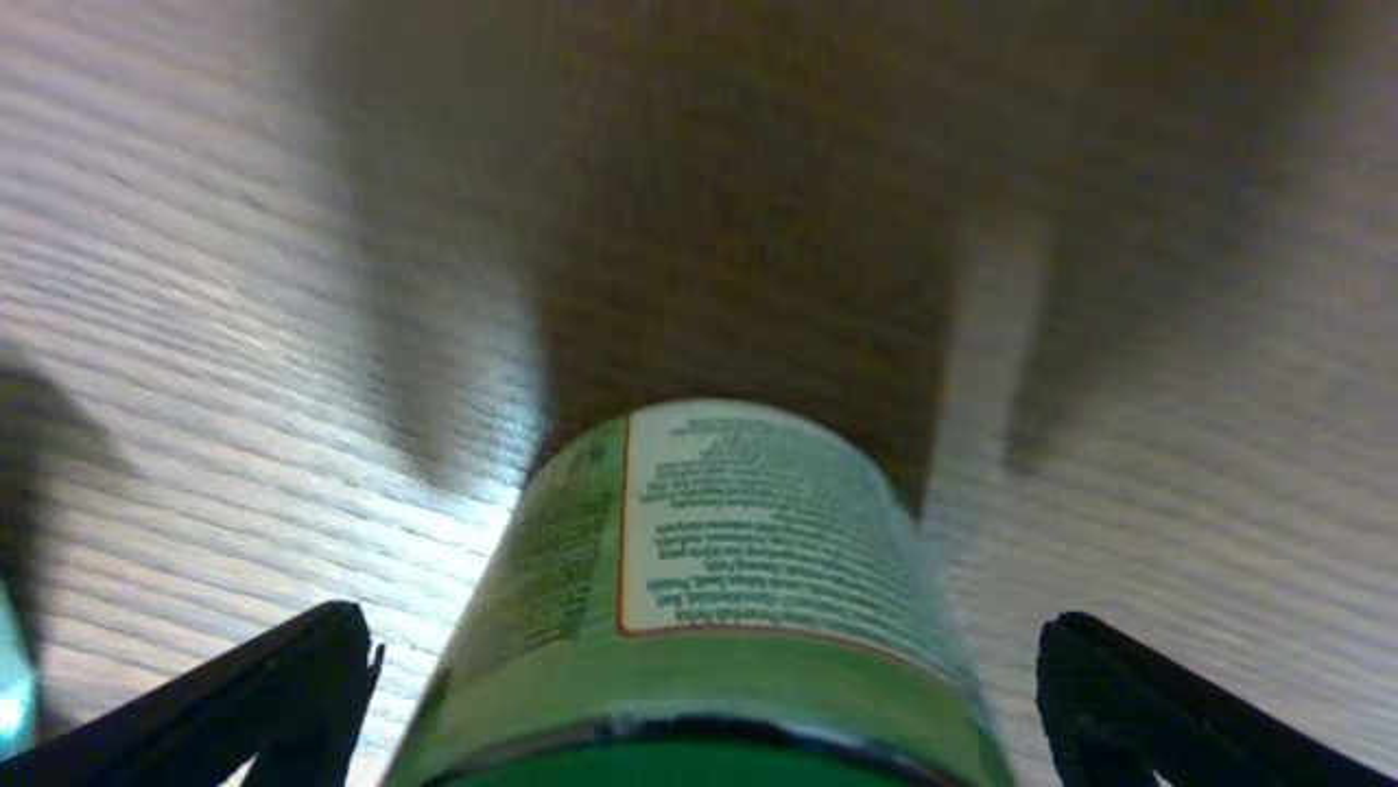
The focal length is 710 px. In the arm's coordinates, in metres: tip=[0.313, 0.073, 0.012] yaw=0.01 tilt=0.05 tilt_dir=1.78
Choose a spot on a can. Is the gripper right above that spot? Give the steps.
Can: at (706, 637)
Where the gripper would land: (702, 536)
Offset right in the picture ≈ 0.000 m
Offset up in the picture ≈ 0.025 m, ignoring height (the point only appears below the landing spot because of the viewpoint)
Picture right, in the arm's axes = (cos(yaw), sin(yaw)) = (cos(0.01), sin(0.01)) = (1.000, 0.010)
Picture up, in the arm's axes = (-sin(yaw), cos(yaw)) = (-0.010, 1.000)
Move = offset right × picture right + offset up × picture up = 0.000 × (1.000, 0.010) + 0.025 × (-0.010, 1.000) = (0.000, 0.025) m
Goal = tip + move = (0.313, 0.073) + (0.000, 0.025) = (0.313, 0.098) m
Distance to move = √(0.000² + 0.025²) = 0.025 m
Lined up (within 0.02 m)? 0.025 ≥ 0.02, so no
